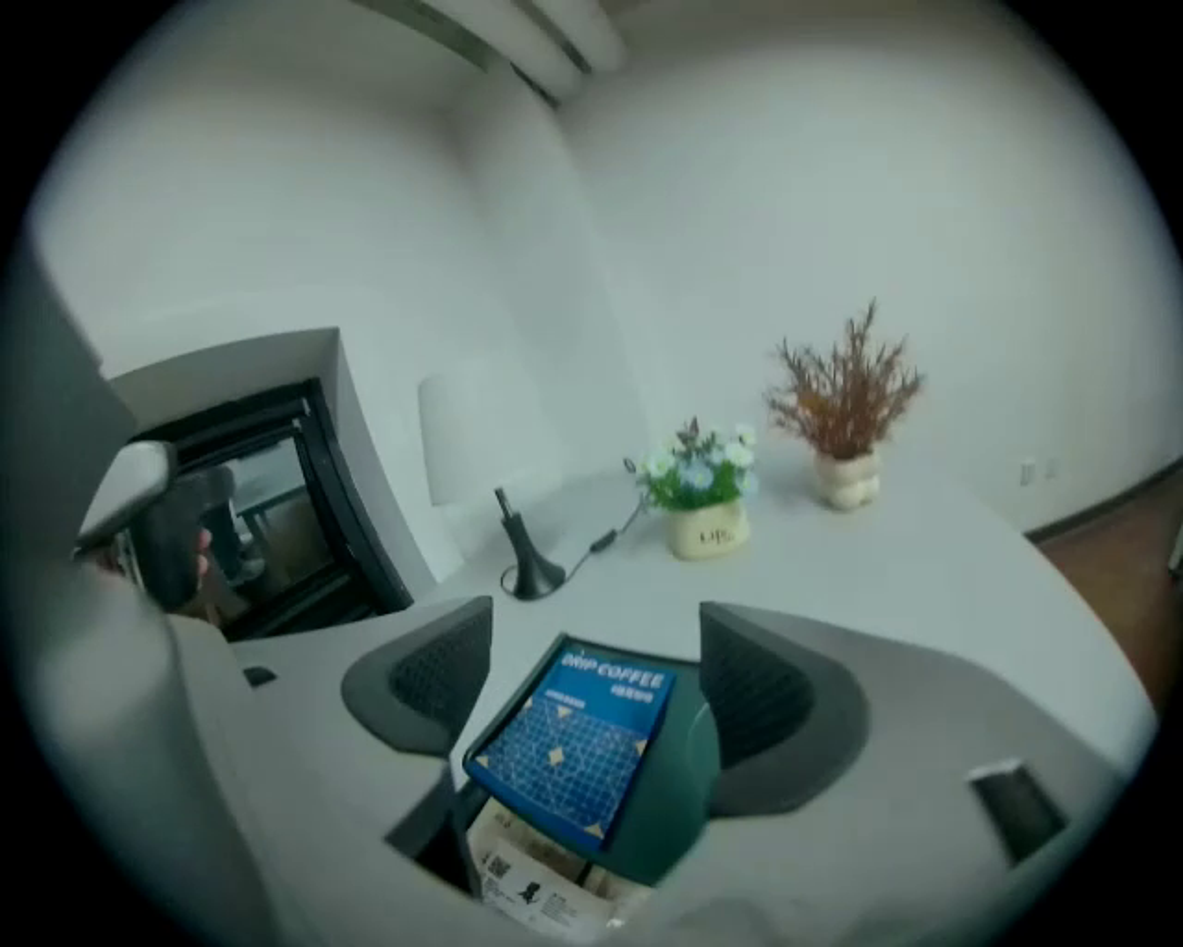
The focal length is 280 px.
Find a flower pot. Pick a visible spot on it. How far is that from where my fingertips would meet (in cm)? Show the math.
Where the fingertips would meet: at (577, 599), depth ≈ 10.7 cm
Flower pot: at (707, 533), depth ≈ 36.7 cm
Forward = object depth - fingertip depth = 36.7 - 10.7 = 26.0 cm
Right of the fingertips ≈ 16.4 cm
Down from the fingertips ≈ 3.7 cm
Total distance = sqrt(forward^2 + right^2 + down^2) = sqrt(26.0^2 + 16.4^2 + 3.7^2) = 31.0 cm
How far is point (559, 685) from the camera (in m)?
0.177
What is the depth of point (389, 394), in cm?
53.0
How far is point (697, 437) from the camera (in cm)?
38.2
